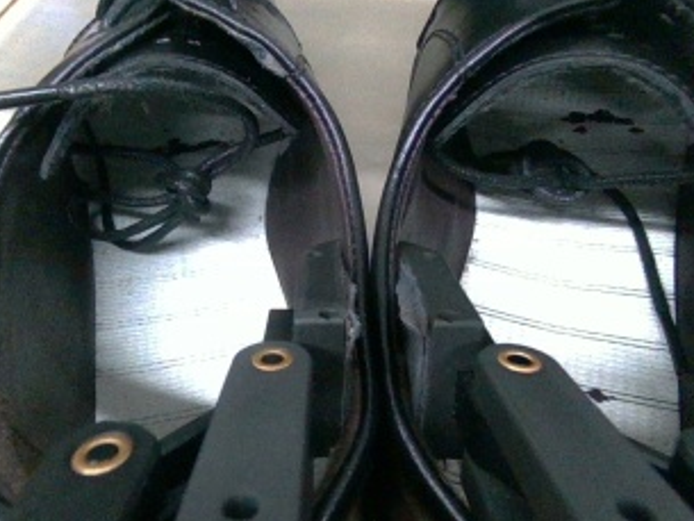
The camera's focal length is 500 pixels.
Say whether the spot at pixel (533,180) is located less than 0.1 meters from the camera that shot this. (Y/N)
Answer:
N
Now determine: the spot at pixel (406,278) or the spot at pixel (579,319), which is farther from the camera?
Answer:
spot at pixel (579,319)
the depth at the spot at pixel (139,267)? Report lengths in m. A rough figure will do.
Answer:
0.21
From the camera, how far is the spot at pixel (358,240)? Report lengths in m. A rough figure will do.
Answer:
0.11
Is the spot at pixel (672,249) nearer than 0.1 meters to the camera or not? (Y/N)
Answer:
N
